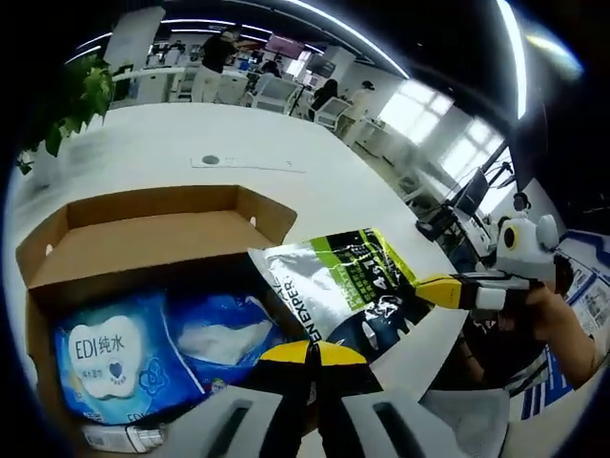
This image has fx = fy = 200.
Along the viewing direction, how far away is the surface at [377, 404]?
approx. 4.9 centimetres
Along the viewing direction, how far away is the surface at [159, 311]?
approx. 12.2 centimetres
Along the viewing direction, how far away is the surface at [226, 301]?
approx. 17.5 centimetres
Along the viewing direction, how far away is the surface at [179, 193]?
approx. 22.6 centimetres
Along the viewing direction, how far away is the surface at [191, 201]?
approx. 24.2 centimetres
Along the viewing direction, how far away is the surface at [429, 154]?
approx. 355.7 centimetres
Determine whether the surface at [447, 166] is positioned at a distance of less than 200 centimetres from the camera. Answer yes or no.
no
